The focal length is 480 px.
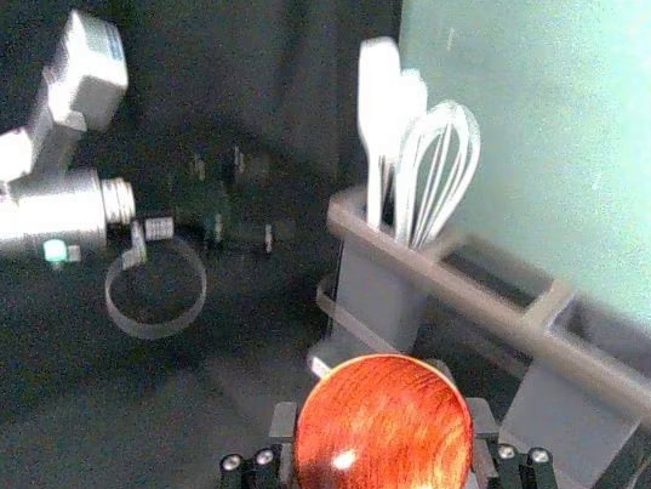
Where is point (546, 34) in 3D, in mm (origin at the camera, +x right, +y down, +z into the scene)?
(338, -321, 709)

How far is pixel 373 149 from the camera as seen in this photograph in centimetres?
32.7

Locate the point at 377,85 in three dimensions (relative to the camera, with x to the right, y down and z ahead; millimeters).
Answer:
(33, -101, 302)

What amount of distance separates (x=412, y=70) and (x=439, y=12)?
11.5cm

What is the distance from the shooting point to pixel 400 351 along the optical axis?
37.1 centimetres

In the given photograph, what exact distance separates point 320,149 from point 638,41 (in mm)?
587

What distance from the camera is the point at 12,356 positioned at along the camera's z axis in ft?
1.317

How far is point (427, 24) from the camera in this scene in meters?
0.850

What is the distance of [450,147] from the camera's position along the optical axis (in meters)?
0.901

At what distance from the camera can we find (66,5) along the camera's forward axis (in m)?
0.645

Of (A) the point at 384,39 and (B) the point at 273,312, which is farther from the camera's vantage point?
(A) the point at 384,39

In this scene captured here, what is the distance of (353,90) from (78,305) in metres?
0.663

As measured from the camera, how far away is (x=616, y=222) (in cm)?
72.5

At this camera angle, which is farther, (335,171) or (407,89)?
(335,171)

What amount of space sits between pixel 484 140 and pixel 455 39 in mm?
182

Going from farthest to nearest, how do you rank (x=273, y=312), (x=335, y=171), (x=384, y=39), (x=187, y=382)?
1. (x=335, y=171)
2. (x=384, y=39)
3. (x=273, y=312)
4. (x=187, y=382)

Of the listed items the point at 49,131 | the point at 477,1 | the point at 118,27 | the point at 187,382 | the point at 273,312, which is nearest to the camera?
the point at 49,131

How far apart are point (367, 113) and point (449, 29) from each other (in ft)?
1.989

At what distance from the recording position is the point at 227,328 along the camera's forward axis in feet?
1.463

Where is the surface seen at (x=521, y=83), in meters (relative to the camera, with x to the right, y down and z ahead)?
(0.320, -0.263, 0.760)

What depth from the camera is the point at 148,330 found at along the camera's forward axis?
43.4cm

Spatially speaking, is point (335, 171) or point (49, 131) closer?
point (49, 131)

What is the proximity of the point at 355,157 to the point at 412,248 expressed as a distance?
72.8 cm
